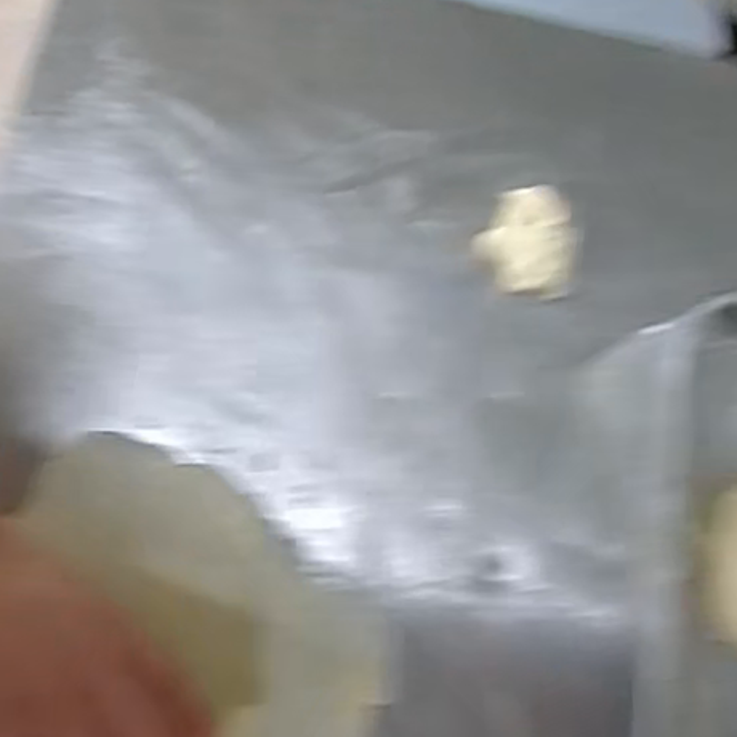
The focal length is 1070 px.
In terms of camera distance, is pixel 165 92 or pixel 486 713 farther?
pixel 165 92

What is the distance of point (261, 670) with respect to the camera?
0.47m

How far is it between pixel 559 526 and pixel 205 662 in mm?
161

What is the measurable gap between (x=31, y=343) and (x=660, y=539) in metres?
0.29

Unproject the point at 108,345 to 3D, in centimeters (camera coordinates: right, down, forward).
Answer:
(-11.5, -1.2, 49.4)

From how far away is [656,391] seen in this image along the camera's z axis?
440 millimetres

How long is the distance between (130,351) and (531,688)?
22.9 centimetres

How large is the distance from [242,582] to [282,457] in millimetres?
56

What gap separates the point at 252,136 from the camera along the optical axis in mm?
511

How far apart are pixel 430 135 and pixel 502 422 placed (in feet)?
0.46

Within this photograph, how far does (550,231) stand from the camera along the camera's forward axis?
482mm

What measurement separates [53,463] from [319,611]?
132 mm

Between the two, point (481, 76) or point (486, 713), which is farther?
point (481, 76)

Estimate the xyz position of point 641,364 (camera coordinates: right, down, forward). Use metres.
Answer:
(0.114, -0.002, 0.439)

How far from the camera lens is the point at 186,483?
487 mm

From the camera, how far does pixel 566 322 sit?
0.48m

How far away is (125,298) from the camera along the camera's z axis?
1.639 ft

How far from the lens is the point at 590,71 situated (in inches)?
19.67

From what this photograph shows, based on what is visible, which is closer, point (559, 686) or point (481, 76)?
point (559, 686)

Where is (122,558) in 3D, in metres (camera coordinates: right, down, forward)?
(-0.104, 0.080, 0.477)

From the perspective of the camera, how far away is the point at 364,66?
51.2 cm
